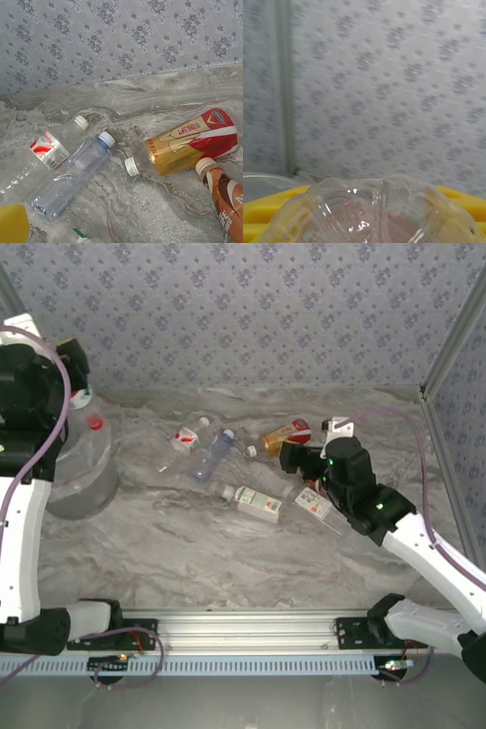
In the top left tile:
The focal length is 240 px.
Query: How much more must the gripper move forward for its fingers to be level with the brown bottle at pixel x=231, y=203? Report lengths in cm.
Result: 15.2 centimeters
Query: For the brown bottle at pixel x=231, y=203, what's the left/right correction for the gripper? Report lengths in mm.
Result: right: 115 millimeters
